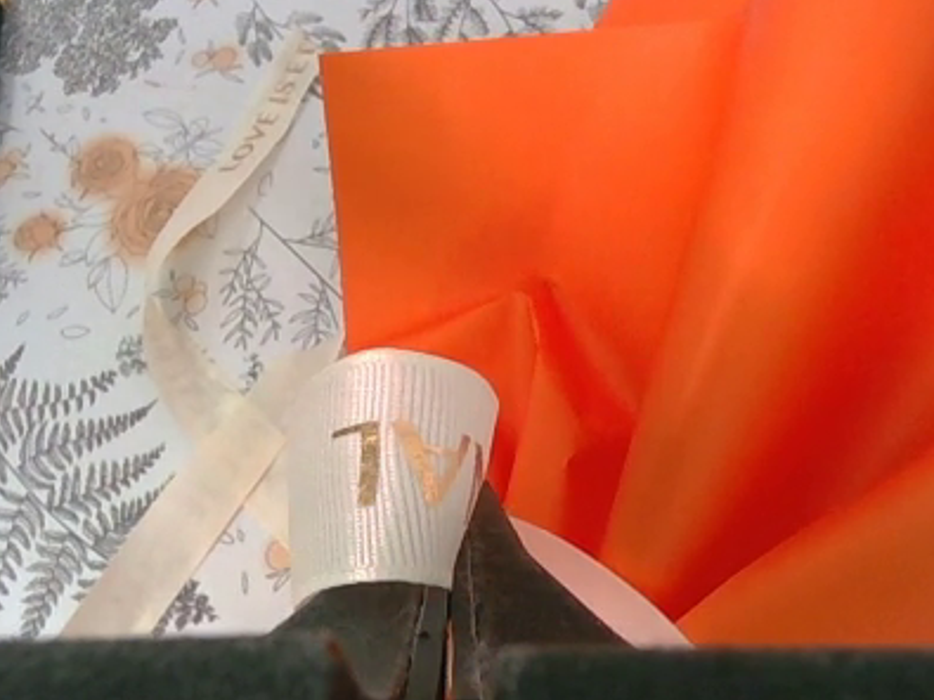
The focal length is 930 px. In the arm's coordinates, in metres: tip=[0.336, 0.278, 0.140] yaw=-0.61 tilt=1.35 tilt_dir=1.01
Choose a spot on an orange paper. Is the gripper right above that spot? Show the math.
Orange paper: pixel (821, 266)
Where the gripper would land: (567, 647)
Offset right in the picture ≈ 0.068 m
Offset up in the picture ≈ 0.053 m
Picture right, in the arm's axes = (cos(yaw), sin(yaw)) = (cos(-0.61), sin(-0.61)) = (0.820, -0.573)
Picture up, in the arm's axes = (-sin(yaw), cos(yaw)) = (0.573, 0.820)
Move = offset right × picture right + offset up × picture up = 0.068 × (0.820, -0.573) + 0.053 × (0.573, 0.820) = (0.086, 0.004) m
Target = tip + move = (0.336, 0.278) + (0.086, 0.004) = (0.422, 0.282) m
Distance to move = √(0.086² + 0.004²) = 0.086 m
Lined up (within 0.02 m)? 0.086 ≥ 0.02, so no
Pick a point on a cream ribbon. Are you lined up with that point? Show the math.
Cream ribbon: pixel (232, 474)
Where the gripper would land: (567, 647)
Offset right in the picture ≈ -0.108 m
Offset up in the picture ≈ 0.060 m
Picture right, in the arm's axes = (cos(yaw), sin(yaw)) = (cos(-0.61), sin(-0.61)) = (0.820, -0.573)
Picture up, in the arm's axes = (-sin(yaw), cos(yaw)) = (0.573, 0.820)
Move = offset right × picture right + offset up × picture up = -0.108 × (0.820, -0.573) + 0.060 × (0.573, 0.820) = (-0.054, 0.111) m
Target = tip + move = (0.336, 0.278) + (-0.054, 0.111) = (0.282, 0.389) m
Distance to move = √((-0.054)² + 0.111²) = 0.123 m
Lined up (within 0.02 m)? 0.123 ≥ 0.02, so no
